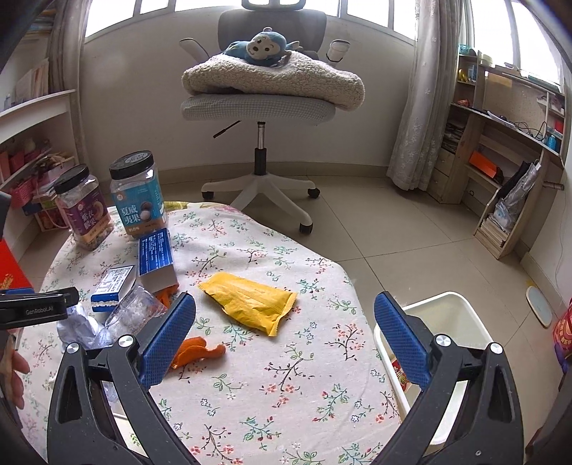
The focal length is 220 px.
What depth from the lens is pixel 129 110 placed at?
841 millimetres

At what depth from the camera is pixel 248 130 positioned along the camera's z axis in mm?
1126

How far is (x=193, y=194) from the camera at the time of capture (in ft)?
3.530

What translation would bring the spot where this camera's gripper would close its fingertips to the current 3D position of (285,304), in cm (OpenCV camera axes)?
(-0.2, 5.9, 16.1)

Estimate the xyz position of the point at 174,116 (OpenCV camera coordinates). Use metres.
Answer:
(-0.604, -0.638, 0.963)

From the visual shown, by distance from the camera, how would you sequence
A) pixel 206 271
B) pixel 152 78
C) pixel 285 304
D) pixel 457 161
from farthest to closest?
pixel 457 161
pixel 152 78
pixel 206 271
pixel 285 304

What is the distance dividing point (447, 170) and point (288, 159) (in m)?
1.077

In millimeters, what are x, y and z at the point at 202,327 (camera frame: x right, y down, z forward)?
(-110, 122, 256)

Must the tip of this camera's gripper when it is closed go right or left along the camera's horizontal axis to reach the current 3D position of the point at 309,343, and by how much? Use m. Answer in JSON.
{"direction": "right", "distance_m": 0.028}

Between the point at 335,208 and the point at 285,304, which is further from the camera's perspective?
the point at 335,208

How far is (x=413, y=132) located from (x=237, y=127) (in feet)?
3.328

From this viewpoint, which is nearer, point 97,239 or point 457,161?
point 97,239

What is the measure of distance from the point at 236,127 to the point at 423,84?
110.0 centimetres

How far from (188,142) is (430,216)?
1.458 meters

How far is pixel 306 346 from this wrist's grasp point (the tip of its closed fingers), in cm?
15.8

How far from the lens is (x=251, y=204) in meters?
1.003

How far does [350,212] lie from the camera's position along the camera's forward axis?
103.2cm

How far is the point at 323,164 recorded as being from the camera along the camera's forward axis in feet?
4.394

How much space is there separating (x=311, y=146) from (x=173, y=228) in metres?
1.068

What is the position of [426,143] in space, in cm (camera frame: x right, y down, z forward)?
(85.5, -55.0, 106.7)

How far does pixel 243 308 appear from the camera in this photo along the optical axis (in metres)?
0.270

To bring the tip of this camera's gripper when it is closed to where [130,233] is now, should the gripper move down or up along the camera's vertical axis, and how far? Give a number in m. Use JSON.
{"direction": "up", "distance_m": 0.039}

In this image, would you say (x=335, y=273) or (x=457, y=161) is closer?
(x=335, y=273)

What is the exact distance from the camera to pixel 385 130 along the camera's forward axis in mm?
1266

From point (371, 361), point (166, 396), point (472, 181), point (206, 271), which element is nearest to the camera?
point (166, 396)

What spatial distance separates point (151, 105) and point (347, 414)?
138.6 centimetres

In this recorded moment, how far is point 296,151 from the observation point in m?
1.265
